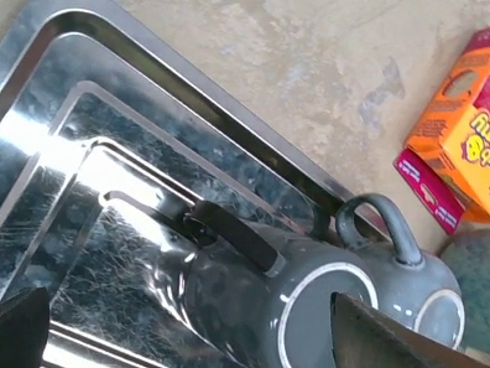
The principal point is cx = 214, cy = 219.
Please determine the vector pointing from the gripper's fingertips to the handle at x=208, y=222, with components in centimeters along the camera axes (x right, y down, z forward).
(0.5, -2.3, 12.1)
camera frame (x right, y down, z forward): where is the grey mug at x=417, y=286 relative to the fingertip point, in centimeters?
(13.3, 1.7, 14.7)
